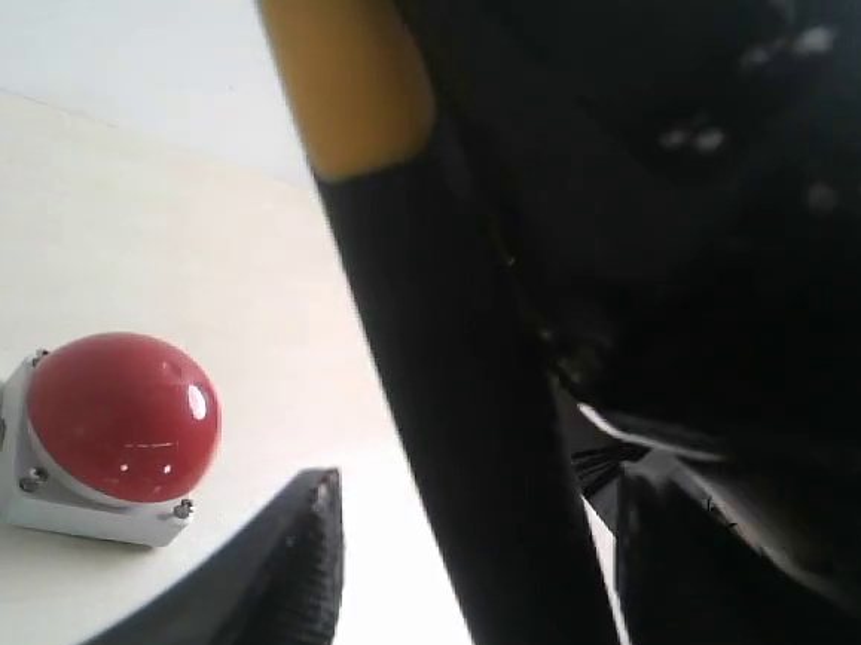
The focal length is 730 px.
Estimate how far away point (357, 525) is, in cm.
51.2
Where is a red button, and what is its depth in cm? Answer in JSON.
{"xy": [121, 404], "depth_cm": 32.7}
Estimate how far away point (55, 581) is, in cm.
31.9
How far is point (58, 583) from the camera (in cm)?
31.9
